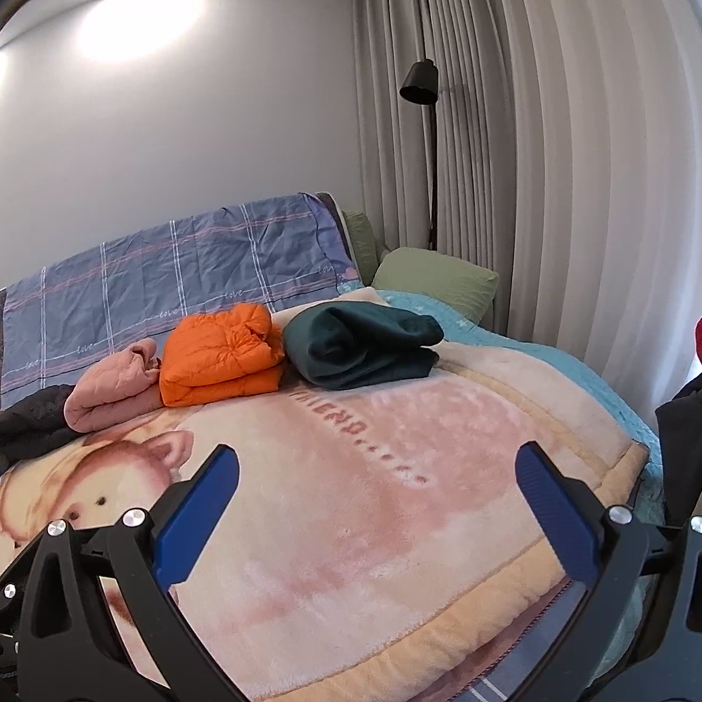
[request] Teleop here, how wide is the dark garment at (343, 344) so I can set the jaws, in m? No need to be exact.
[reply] About 0.15 m
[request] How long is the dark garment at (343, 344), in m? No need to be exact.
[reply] About 0.29 m
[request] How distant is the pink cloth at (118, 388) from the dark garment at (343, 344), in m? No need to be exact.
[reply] About 0.43 m
